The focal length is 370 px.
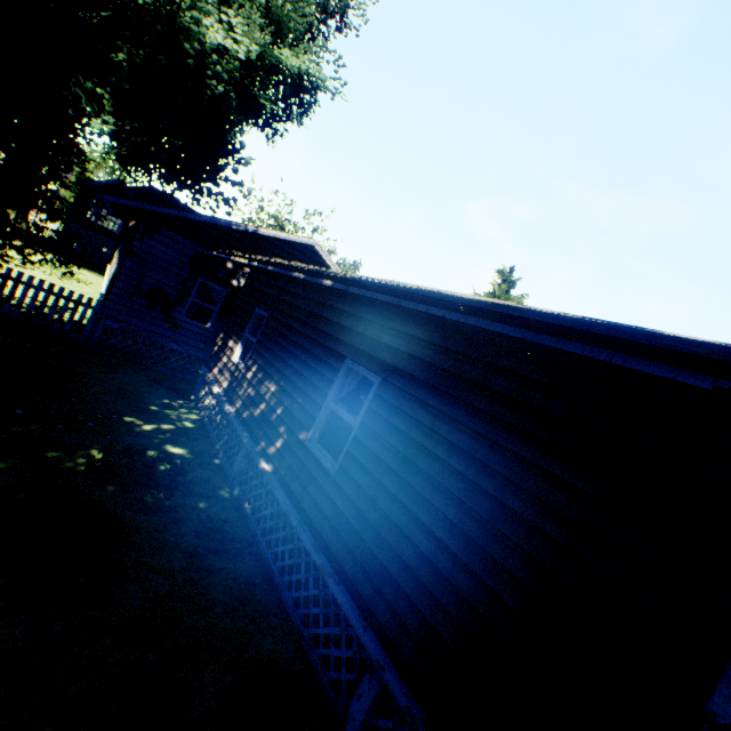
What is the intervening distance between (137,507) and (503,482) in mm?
5549

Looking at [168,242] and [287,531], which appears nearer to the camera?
[287,531]

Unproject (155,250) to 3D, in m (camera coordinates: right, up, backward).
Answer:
(-6.71, 3.67, -11.70)

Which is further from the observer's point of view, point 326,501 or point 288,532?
point 288,532

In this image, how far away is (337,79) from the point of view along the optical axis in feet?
78.9

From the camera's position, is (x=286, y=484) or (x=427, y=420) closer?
(x=427, y=420)

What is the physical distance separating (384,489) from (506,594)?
1.77 meters

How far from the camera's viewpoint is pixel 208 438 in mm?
9438

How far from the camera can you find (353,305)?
6.50 m

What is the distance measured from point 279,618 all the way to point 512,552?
356cm

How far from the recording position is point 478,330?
9.66 ft

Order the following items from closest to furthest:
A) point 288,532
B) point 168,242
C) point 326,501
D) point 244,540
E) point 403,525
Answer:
point 403,525, point 326,501, point 288,532, point 244,540, point 168,242

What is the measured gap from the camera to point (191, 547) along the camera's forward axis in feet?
18.1

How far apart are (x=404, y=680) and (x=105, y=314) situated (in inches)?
494

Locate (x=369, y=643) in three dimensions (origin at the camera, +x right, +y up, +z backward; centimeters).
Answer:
(4, -294, -387)

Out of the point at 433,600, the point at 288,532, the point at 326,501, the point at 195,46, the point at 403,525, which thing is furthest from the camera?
the point at 195,46

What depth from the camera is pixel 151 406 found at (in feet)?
31.8

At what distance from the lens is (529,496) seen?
329cm

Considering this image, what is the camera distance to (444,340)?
4645 millimetres

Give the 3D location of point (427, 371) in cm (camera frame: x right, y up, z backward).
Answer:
(80, -8, -468)

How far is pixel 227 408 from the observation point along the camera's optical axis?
8906mm

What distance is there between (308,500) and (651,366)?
190 inches

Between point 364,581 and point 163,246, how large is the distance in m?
11.8
